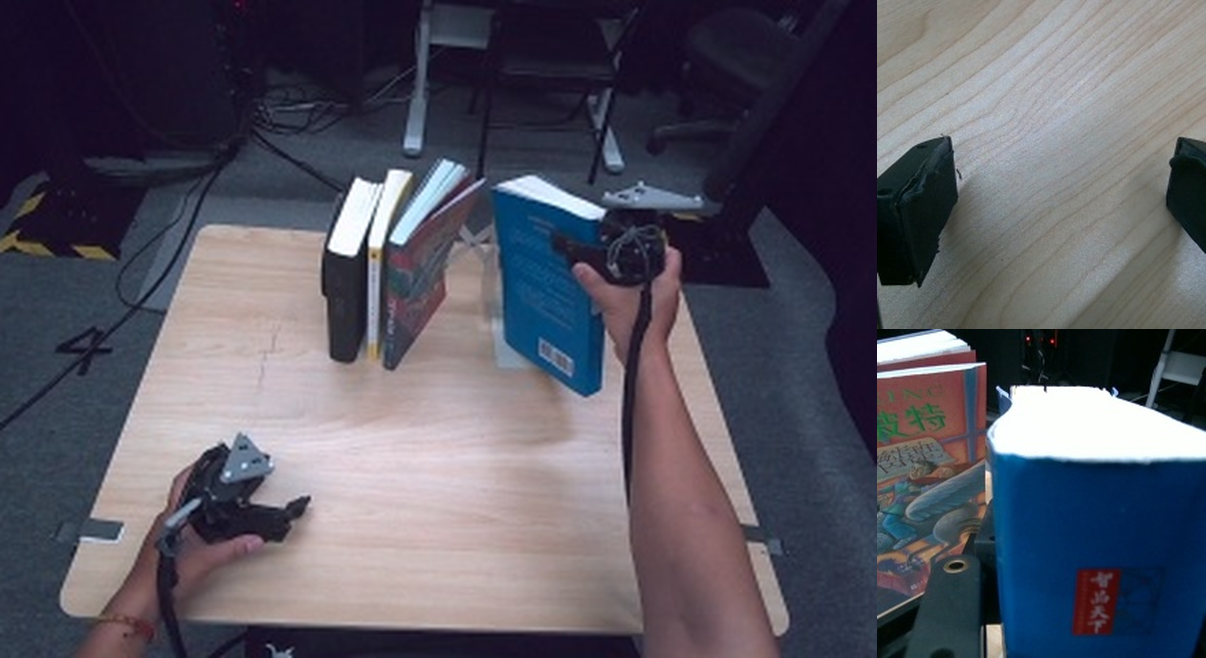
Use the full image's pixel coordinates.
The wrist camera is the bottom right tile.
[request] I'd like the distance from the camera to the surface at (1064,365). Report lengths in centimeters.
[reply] 188.2 centimeters
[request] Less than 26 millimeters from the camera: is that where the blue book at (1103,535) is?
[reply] no
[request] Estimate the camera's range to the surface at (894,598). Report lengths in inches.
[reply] 11.9 inches
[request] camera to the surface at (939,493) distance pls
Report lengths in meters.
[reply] 0.258 meters
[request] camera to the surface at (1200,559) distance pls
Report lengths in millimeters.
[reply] 55 millimeters
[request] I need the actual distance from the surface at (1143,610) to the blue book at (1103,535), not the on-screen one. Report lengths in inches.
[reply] 0.8 inches
